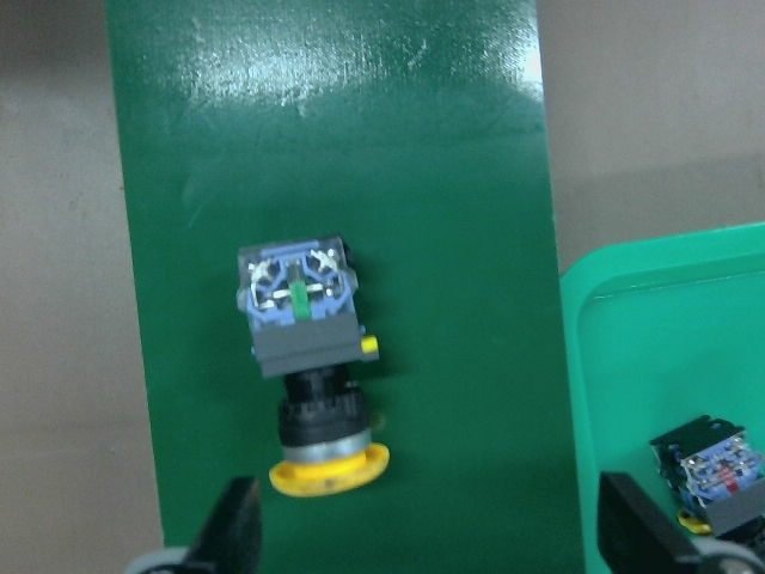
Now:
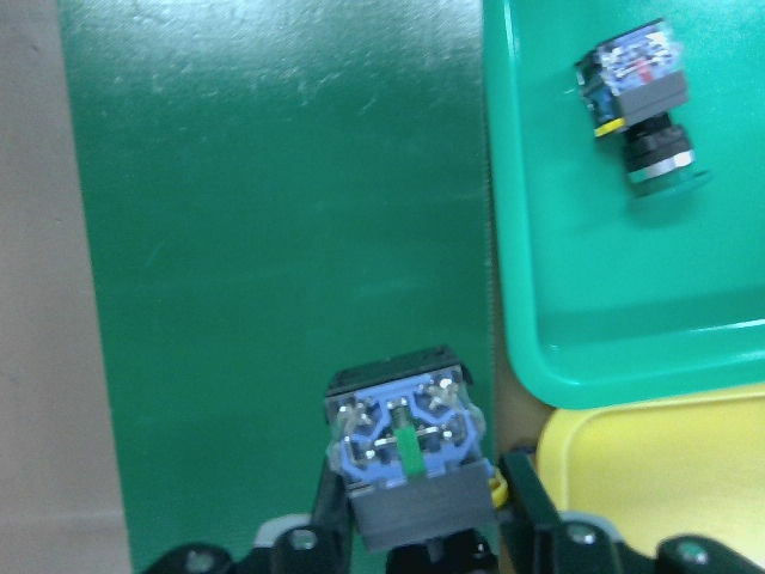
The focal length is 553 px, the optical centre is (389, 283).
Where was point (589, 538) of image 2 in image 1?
on the gripper
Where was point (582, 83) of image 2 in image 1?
[660, 461]
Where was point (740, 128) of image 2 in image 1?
out of view
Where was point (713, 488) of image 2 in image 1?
out of view
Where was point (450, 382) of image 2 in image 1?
moved
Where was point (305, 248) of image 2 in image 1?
out of view
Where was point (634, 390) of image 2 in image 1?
out of view
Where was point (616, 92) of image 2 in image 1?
[701, 503]
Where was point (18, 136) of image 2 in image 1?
[95, 538]
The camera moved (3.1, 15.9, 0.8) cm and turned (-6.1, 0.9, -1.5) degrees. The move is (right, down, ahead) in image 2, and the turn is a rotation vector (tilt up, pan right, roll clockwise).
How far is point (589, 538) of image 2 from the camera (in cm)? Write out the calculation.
Match in image 1: it moves with the camera, so can't triangulate
Depth ~ 11.0 cm
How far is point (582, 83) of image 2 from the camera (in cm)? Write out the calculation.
Match in image 1: (660, 461)
Lens distortion: small
With the camera's turn undone = (660, 461) rotated by (6.1, -0.9, 1.5) degrees = (638, 403)
Shift in y = 403 - 83 = 320 px
Pixels from centre = 403 - 283 = 120 px
Depth = (focal length * move down - pixels from centre * move ahead) / shift = (553 * 15.9 - 120 * 0.8) / 320 = (8792.7 - 96) / 320 = 8696.7 / 320 = 27.2 cm
